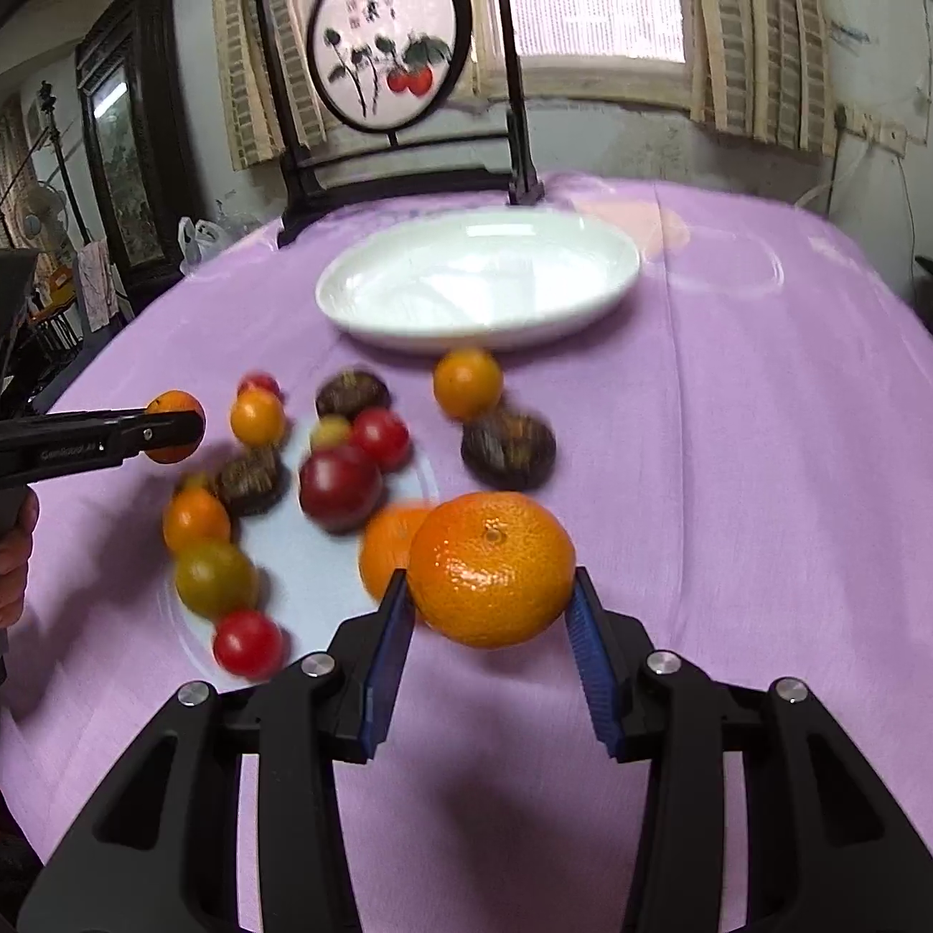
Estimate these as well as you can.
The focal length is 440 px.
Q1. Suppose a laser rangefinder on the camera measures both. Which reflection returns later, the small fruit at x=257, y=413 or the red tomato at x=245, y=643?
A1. the small fruit

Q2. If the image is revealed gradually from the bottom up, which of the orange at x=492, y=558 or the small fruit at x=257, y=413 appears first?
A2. the orange

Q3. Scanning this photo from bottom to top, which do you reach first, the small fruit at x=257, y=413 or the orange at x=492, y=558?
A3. the orange

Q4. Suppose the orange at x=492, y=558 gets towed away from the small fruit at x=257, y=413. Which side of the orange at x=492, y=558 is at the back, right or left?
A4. left

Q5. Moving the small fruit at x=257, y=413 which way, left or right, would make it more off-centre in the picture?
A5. left

